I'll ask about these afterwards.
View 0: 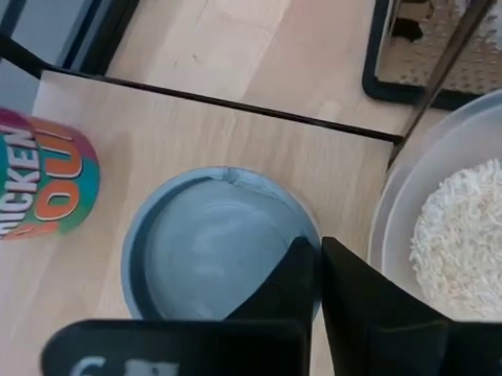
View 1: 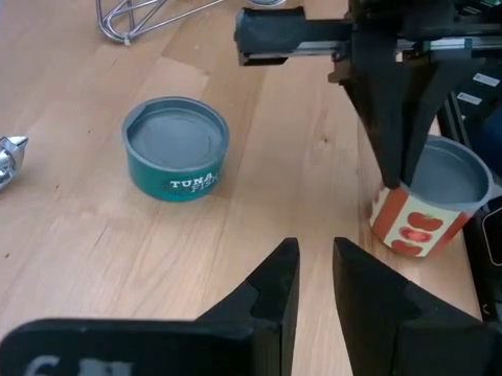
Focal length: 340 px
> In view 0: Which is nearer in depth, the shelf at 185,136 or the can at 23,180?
The can.
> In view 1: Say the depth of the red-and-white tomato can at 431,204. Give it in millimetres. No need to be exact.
189 mm.
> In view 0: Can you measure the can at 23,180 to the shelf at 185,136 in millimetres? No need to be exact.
71 mm.
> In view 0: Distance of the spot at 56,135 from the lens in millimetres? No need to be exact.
170 mm.
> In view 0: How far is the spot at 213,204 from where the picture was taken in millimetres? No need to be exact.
121 mm.
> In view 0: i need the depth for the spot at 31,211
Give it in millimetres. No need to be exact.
155 mm.
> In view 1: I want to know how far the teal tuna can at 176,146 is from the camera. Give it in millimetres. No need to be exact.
219 mm.
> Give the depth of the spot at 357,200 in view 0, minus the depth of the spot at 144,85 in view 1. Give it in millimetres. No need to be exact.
-135 mm.
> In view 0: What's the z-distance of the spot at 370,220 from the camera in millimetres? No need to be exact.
148 mm.
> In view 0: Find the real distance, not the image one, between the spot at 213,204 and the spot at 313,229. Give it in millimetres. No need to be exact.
36 mm.
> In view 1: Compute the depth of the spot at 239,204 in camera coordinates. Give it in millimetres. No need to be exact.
235 mm.
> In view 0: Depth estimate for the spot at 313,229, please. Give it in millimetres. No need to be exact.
108 mm.
